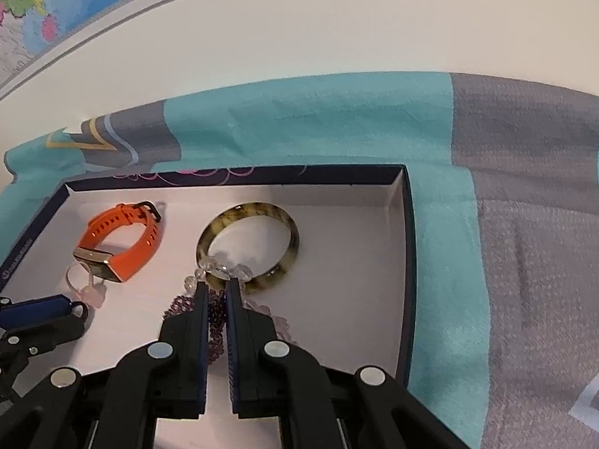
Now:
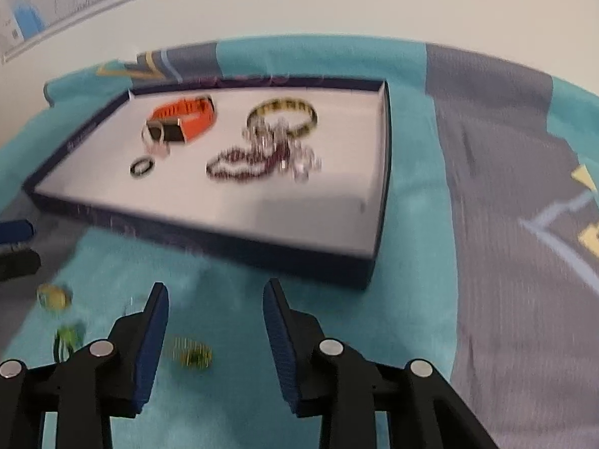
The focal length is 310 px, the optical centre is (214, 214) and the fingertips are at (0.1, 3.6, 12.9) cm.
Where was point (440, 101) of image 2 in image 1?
[480, 177]
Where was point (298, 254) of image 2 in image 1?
out of view
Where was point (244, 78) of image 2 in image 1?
[193, 169]
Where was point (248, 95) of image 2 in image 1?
[200, 197]
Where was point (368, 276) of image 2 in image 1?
out of view
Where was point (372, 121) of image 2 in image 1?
[384, 237]
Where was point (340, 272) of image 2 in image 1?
out of view
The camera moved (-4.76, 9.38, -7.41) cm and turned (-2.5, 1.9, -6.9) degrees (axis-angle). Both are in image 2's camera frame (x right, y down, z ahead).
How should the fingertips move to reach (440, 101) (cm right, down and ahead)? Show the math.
Match in image 1: (480, 177)
Lens distortion: too large to triangulate
Estimated depth: about 21.3 cm
Right of the camera: about 20.6 cm
Down from the camera: about -10.3 cm
Offset = (right, down, depth) - fingertips = (20.6, -10.3, 21.3) - (0.1, 3.6, 12.9) = (20.5, -13.9, 8.4) cm
Would the fingertips close on that exact spot? no
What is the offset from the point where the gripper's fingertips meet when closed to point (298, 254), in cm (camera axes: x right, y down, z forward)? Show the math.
Match in image 1: out of view, so can't triangulate
Estimated depth: about 13.7 cm
Right of the camera: about 3.9 cm
Down from the camera: about 1.8 cm
Offset = (right, down, depth) - fingertips = (3.9, 1.8, 13.7) - (0.1, 3.6, 12.9) = (3.8, -1.8, 0.8) cm
Would the fingertips close on that exact spot? maybe
